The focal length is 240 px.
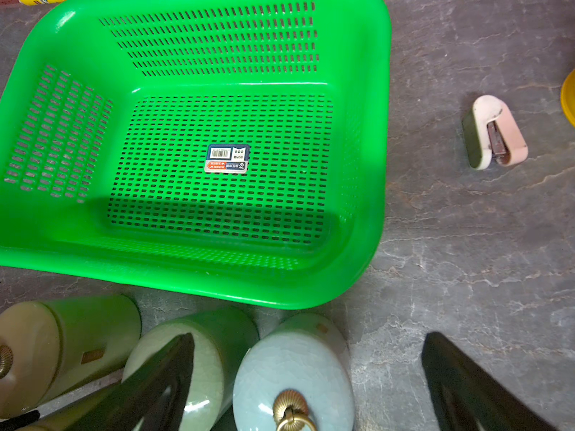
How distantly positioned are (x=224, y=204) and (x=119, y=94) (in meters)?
0.22

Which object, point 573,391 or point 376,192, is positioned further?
point 573,391

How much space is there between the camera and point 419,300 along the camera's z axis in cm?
22.6

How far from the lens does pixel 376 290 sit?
0.24 meters

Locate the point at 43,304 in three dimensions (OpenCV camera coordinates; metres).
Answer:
(-0.216, 0.074, 0.232)

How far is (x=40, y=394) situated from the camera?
0.20 metres

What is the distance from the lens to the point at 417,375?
0.21 m

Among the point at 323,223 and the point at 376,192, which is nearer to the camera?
the point at 376,192

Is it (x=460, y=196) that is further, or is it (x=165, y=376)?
(x=460, y=196)

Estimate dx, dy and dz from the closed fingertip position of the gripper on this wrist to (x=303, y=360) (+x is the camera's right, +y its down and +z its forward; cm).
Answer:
(0.3, 3.9, 6.3)

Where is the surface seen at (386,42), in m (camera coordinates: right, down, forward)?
(0.078, -0.127, 0.183)

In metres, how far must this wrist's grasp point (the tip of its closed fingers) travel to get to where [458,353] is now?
0.05

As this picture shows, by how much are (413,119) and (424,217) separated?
0.346ft

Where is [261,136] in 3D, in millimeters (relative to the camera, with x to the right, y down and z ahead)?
(-31, -91, 300)

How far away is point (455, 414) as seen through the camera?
0.08 metres

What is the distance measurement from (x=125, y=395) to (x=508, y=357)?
0.28 metres

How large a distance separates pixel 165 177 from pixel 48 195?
12.0cm

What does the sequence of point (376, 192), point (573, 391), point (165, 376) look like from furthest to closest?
point (573, 391), point (376, 192), point (165, 376)

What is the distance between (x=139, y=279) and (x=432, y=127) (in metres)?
0.31

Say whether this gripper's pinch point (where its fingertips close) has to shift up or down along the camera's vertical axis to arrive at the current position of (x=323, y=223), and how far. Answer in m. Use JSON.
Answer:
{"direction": "up", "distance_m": 0.042}

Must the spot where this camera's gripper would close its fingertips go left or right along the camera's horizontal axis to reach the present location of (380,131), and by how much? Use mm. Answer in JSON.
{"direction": "right", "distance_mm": 60}

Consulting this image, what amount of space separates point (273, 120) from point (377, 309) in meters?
0.23

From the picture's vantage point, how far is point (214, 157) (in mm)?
307

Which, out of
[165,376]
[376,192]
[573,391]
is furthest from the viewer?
[573,391]

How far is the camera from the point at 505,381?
7.81 inches

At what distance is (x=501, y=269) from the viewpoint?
21.5 centimetres

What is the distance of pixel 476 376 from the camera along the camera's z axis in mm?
66
